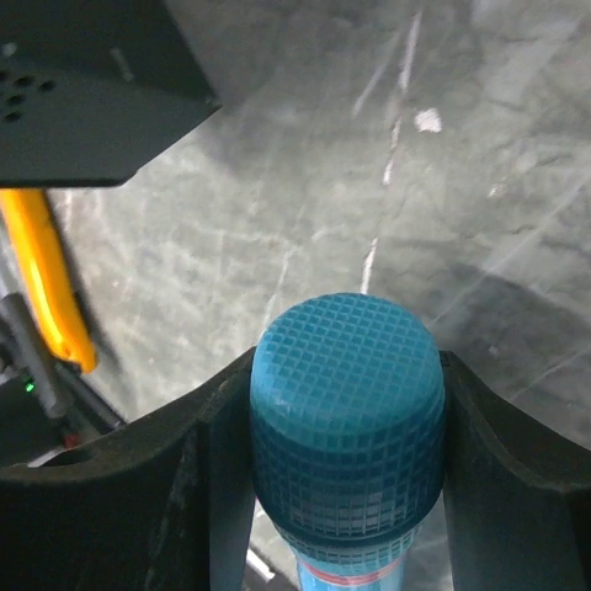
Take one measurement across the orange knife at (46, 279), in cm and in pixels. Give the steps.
True span: about 2.4 cm
Edges: (24, 287), (68, 273)
Apparent span = sqrt((68 - 24)^2 + (287 - 273)^2) = 46 px
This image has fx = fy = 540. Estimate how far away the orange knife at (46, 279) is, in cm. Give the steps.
Distance from the camera = focal length * true span / apparent span = 540 * 2.4 / 46 = 28.2 cm
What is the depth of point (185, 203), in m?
0.204
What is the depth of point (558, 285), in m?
0.122
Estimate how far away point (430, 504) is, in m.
0.121
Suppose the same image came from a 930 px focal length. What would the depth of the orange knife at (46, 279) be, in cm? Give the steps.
Distance from the camera = focal length * true span / apparent span = 930 * 2.4 / 46 = 48.5 cm
